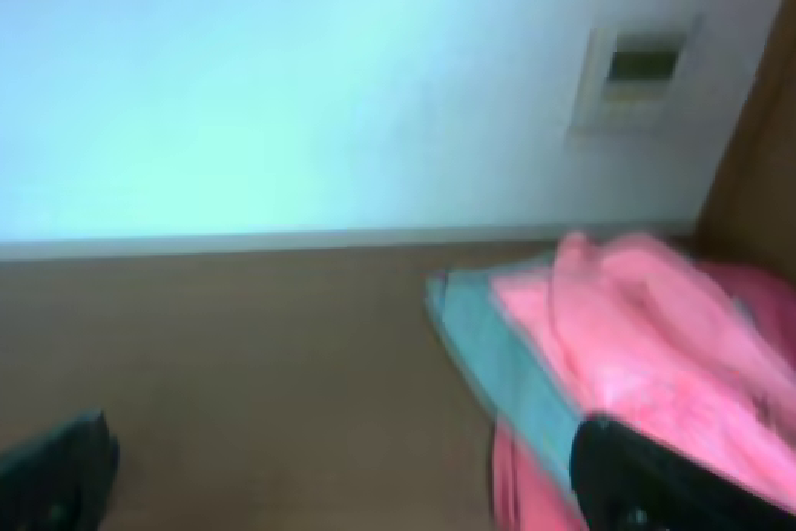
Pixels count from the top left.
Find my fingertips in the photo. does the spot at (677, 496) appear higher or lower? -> lower
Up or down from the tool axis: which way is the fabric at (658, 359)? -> down
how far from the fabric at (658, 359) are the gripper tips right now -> 408 mm
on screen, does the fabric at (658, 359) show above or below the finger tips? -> above
